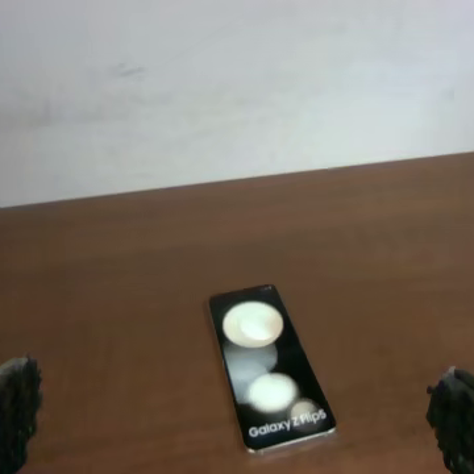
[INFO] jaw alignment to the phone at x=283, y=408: 0.030 meters right / 0.189 meters down.
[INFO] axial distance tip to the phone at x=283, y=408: 0.165 meters.
